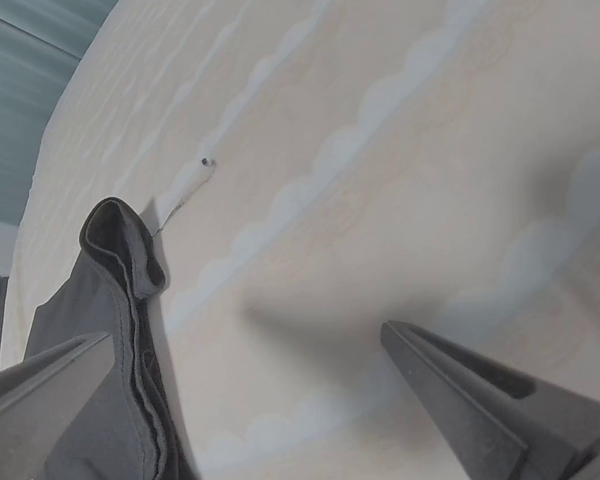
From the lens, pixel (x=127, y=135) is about 25.4 centimeters away.
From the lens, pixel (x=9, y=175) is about 133.6 centimeters away.
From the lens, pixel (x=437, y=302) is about 8.9 centimeters away.
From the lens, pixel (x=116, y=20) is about 55.7 centimeters away.
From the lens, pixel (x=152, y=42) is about 28.5 centimeters away.
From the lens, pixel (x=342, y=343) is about 10.3 centimeters away.
